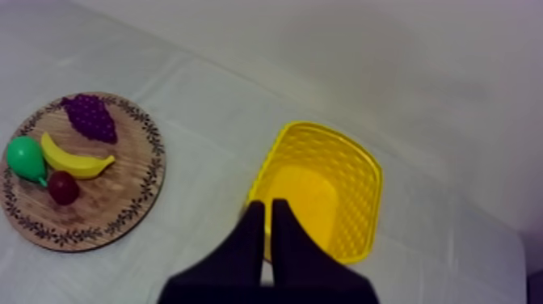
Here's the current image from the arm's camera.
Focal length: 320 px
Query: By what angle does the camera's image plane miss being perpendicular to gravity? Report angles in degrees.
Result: 39
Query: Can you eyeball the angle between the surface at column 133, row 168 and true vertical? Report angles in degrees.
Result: 76
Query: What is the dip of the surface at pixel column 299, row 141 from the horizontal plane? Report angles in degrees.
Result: 84
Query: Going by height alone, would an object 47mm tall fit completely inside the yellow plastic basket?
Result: Yep
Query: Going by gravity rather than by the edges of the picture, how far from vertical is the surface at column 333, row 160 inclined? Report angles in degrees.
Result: 7
